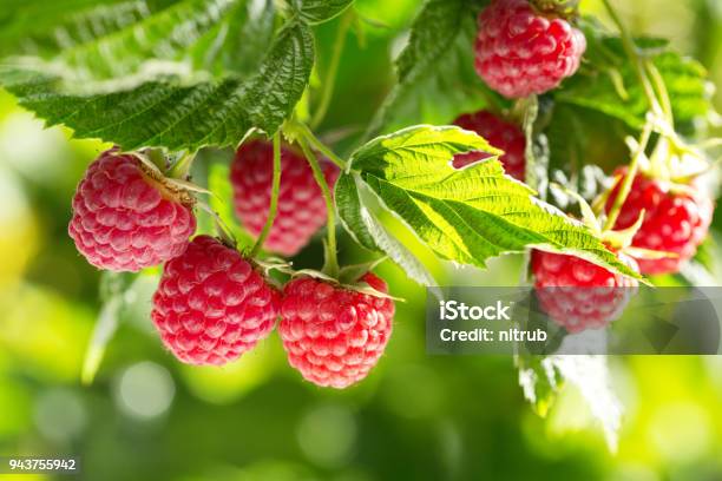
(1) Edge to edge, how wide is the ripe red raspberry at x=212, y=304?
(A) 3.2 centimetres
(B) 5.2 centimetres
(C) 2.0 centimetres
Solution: C
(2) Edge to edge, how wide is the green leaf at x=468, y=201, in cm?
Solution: 1.8 centimetres
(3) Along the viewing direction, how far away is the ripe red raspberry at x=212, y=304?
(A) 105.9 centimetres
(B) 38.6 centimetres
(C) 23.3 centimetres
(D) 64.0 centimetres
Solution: C
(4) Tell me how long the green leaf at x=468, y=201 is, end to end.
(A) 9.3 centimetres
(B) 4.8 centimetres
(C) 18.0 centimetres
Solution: B
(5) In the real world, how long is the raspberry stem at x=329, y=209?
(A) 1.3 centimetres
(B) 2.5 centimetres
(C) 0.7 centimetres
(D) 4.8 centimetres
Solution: B
